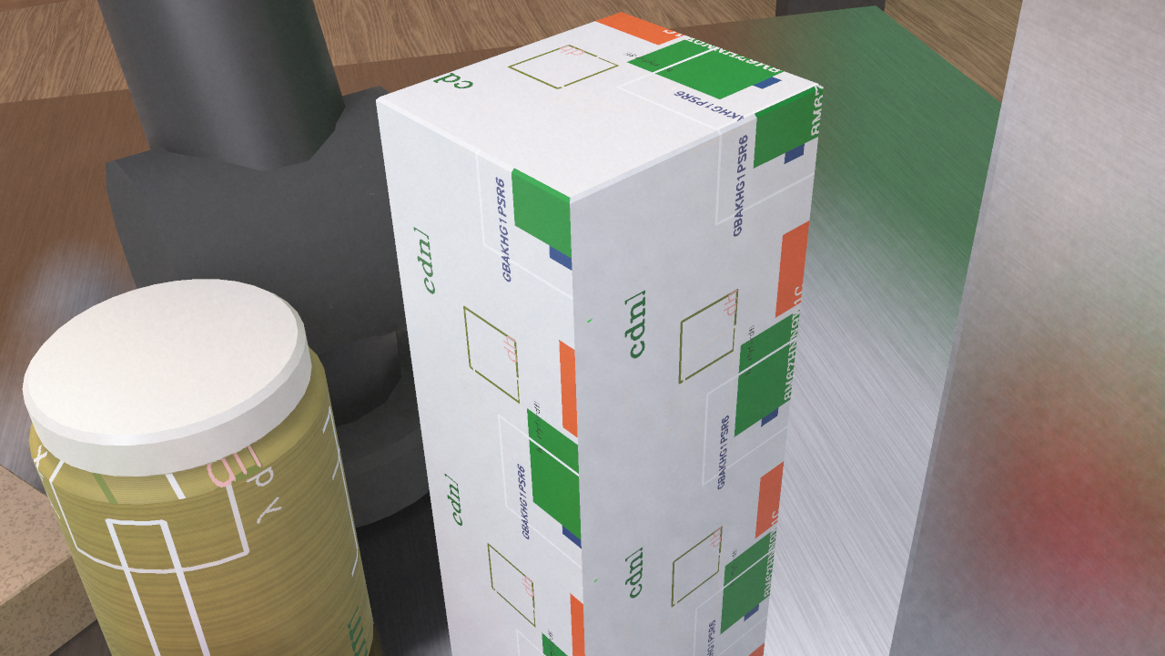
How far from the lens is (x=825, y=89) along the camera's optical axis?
79.8 cm

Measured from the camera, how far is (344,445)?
45.1 centimetres

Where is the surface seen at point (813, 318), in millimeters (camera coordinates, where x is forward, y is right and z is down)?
(574, 116, -5)

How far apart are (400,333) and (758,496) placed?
234mm

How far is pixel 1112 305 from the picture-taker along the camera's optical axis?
6.24 inches

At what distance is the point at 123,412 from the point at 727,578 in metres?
0.17

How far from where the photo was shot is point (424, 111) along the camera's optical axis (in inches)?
9.89

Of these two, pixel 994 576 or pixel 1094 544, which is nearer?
pixel 1094 544

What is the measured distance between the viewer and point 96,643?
0.42 metres

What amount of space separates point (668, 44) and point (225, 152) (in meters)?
0.19

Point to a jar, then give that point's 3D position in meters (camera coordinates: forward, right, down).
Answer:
(199, 475), at (0.313, -0.105, 0.040)

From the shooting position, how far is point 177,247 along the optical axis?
1.259 ft

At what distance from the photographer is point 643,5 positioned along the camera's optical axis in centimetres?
273.3

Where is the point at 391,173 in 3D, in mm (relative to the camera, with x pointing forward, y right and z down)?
(267, -45, -36)

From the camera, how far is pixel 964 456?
0.659 ft

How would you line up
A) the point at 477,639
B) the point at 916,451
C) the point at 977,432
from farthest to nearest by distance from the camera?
the point at 916,451, the point at 477,639, the point at 977,432

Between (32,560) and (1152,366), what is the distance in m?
0.38

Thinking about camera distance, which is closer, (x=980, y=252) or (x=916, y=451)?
(x=980, y=252)
